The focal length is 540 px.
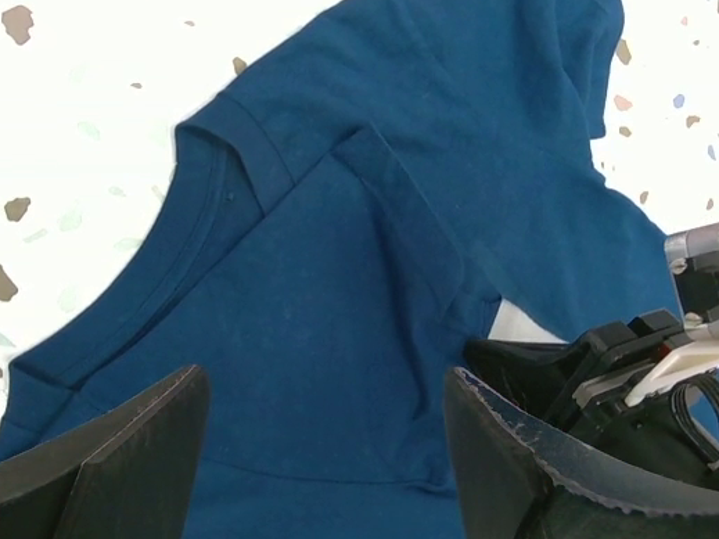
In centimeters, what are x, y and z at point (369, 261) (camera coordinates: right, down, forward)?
(0.5, -0.5, 31.0)

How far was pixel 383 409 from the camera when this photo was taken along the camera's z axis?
31.2 centimetres

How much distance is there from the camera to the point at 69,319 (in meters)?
0.246

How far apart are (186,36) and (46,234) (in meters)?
0.117

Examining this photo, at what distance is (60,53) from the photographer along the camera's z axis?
245 millimetres

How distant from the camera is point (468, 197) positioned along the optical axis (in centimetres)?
34.1

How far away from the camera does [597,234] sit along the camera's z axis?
38.9 cm

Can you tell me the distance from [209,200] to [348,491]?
17.8 cm

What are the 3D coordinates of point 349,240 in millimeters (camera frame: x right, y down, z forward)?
(-6, -16, 304)

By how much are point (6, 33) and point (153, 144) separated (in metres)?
0.074

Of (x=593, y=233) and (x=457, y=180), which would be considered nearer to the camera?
(x=457, y=180)

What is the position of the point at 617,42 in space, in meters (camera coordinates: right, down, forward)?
(0.184, -0.162, 0.390)

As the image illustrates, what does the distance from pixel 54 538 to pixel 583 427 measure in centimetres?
20.1

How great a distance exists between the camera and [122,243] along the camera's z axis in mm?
256

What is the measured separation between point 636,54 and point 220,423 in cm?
39.3

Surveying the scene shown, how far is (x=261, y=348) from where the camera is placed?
0.282 meters

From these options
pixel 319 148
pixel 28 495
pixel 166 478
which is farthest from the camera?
pixel 319 148

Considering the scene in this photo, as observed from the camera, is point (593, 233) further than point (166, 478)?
Yes

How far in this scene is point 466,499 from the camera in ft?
0.408

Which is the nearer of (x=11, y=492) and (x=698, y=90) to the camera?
(x=11, y=492)

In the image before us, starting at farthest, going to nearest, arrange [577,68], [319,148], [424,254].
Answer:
[577,68], [424,254], [319,148]

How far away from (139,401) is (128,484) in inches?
0.86

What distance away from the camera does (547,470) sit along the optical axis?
79 millimetres
